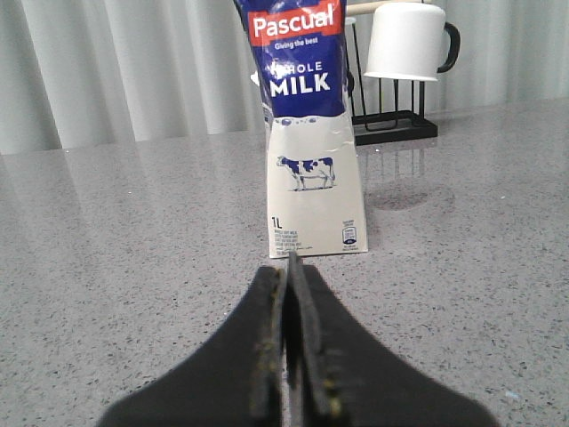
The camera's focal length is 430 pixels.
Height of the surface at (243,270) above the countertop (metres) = 0.000
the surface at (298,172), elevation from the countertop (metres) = 0.072
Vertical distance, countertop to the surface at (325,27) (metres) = 0.160
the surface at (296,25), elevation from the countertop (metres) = 0.163
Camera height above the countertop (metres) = 0.164
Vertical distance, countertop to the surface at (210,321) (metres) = 0.000
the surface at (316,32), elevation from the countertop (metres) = 0.158
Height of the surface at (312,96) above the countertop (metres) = 0.122
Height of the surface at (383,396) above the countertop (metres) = 0.113
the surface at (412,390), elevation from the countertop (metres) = 0.112
